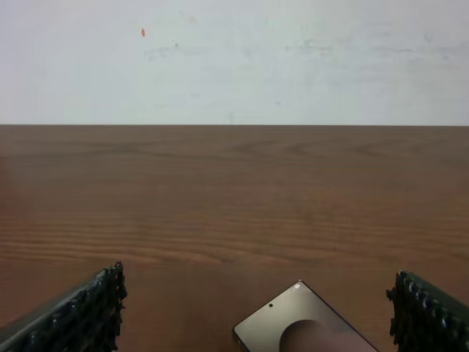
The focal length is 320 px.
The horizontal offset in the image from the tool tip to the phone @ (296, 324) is 0.026 m to the right.
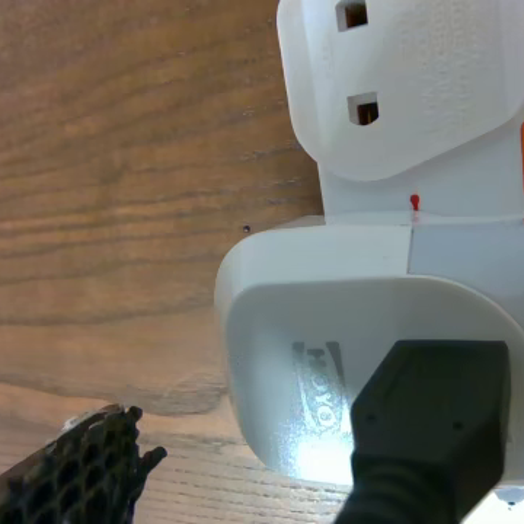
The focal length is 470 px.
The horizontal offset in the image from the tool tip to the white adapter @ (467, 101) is 0.026 m to the right.
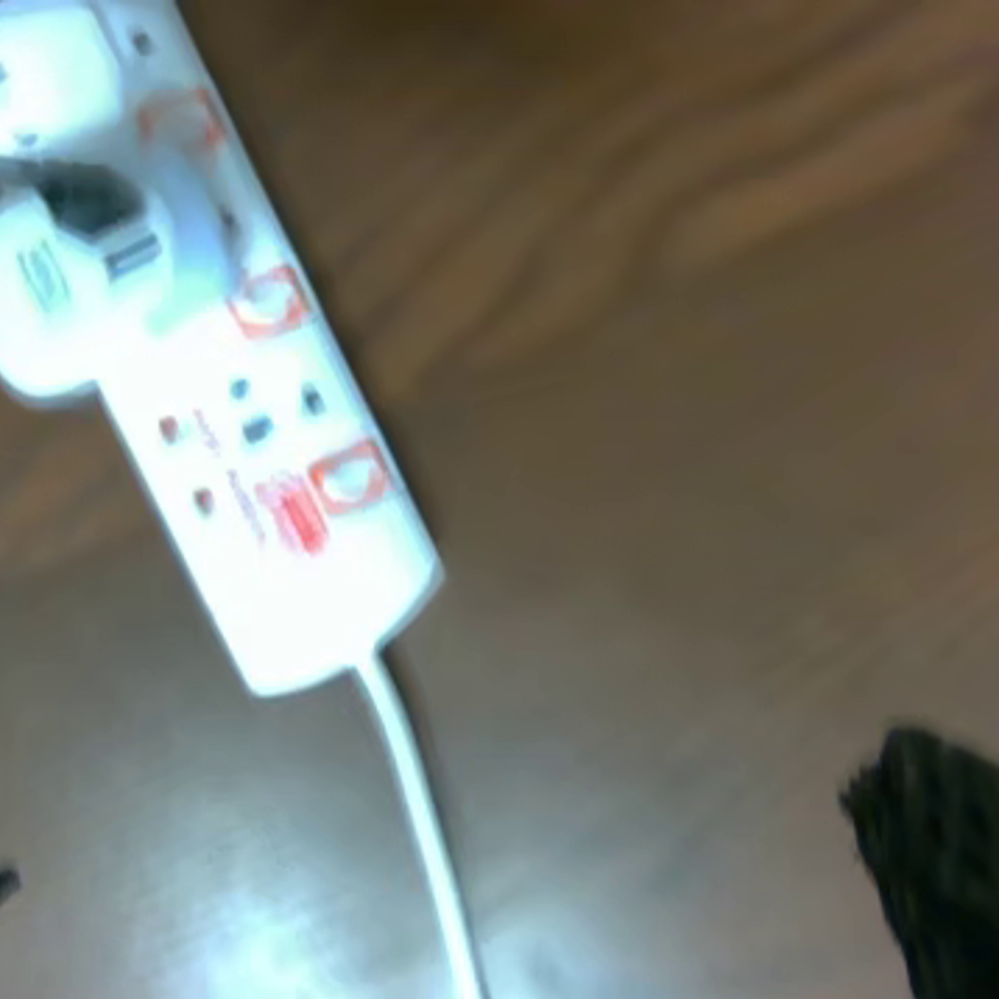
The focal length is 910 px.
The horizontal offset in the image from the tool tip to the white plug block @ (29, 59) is 0.096 m to the left.
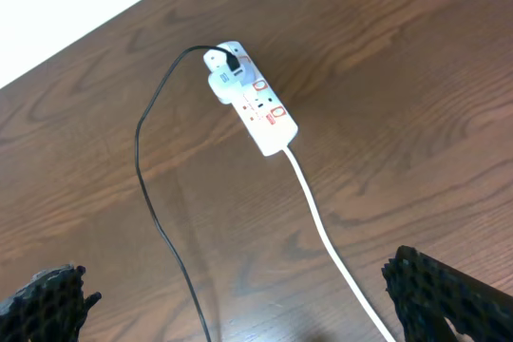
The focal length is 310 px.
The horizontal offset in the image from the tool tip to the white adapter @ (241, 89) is 0.023 m to the right.
